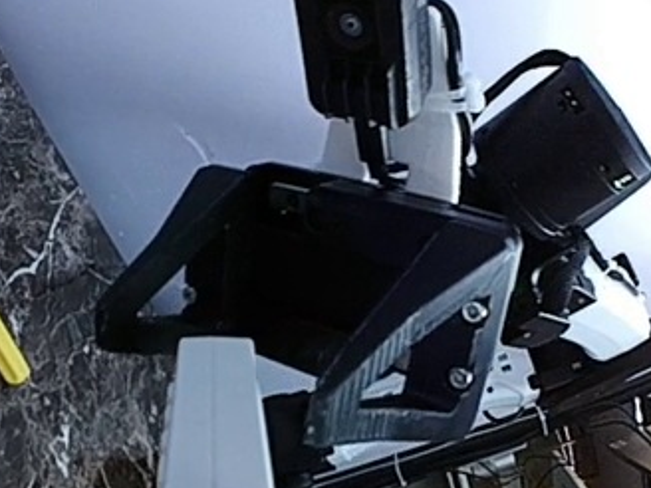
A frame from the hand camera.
* **the surface at (38, 330) compared to the surface at (147, 52), nearer:** The surface at (38, 330)
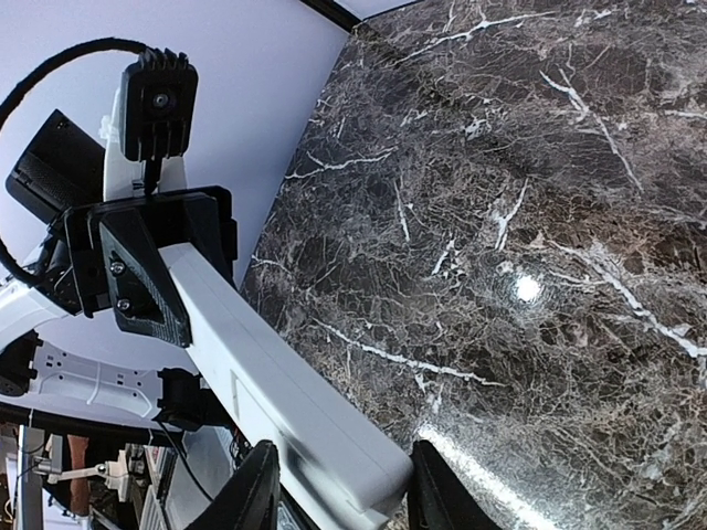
* **the surface at (603, 474) compared to the surface at (360, 199), nearer:** The surface at (603, 474)
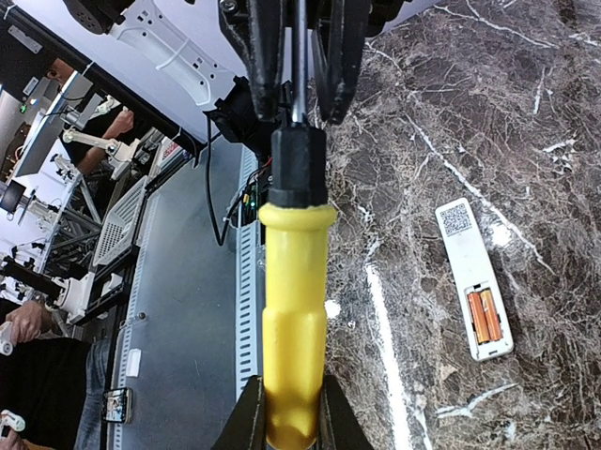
* **the surface at (77, 289) compared to the surface at (207, 407), nearer:** The surface at (207, 407)
